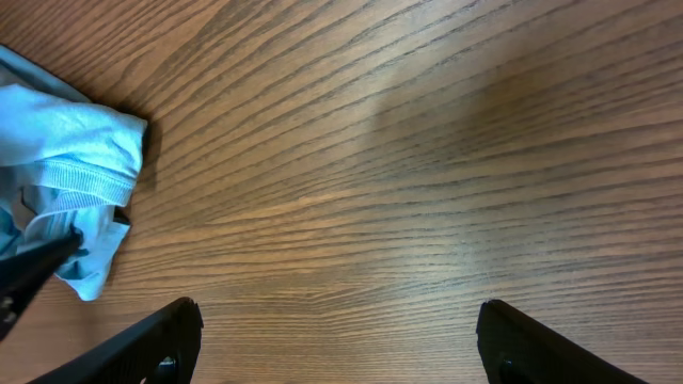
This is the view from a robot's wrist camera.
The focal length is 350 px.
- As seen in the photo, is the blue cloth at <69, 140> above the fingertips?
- Yes
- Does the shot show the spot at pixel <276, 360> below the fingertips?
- Yes
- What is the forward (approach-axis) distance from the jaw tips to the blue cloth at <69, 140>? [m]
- Roughly 0.144m
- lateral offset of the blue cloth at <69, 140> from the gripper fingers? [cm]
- 17.6cm left
